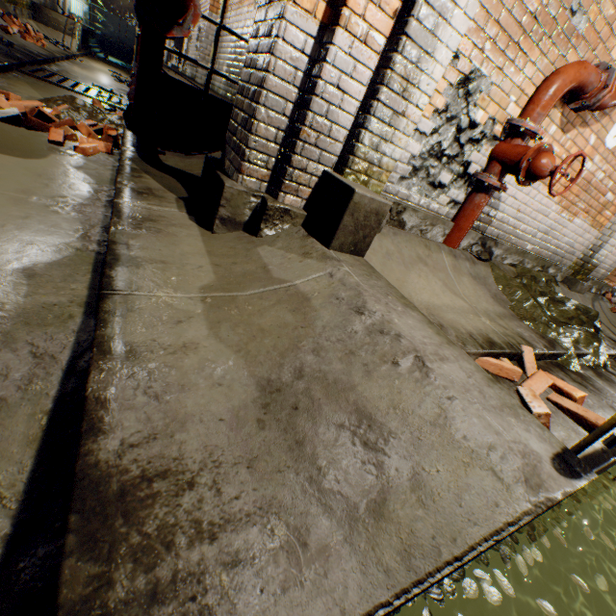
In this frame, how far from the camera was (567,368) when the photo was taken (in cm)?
304

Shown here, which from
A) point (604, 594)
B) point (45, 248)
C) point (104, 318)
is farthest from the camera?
point (604, 594)

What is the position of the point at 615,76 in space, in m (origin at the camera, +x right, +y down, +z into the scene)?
(2.77, -2.08, 2.77)

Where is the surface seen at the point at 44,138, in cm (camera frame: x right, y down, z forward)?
(-275, -177, 321)

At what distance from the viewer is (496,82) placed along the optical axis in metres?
2.61

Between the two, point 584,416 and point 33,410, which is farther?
point 584,416

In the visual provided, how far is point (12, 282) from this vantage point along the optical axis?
58.0 inches

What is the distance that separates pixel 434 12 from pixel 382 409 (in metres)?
2.42

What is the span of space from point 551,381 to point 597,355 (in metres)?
1.86

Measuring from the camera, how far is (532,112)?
2777mm

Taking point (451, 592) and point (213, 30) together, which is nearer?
point (451, 592)

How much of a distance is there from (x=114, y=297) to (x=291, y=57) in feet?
6.07

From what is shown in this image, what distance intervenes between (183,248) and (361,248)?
1277 millimetres

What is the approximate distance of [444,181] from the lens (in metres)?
3.04

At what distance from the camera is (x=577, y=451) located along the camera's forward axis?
137 centimetres

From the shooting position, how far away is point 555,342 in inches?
127

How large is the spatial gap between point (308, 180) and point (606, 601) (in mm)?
11112

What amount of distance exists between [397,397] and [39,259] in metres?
1.98

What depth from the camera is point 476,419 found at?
1.19 metres

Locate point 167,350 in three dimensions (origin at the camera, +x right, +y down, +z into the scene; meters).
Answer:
(-0.60, 0.18, 1.32)

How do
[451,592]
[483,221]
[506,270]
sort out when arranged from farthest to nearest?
[506,270], [483,221], [451,592]

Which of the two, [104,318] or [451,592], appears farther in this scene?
[451,592]

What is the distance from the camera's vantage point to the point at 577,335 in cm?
355
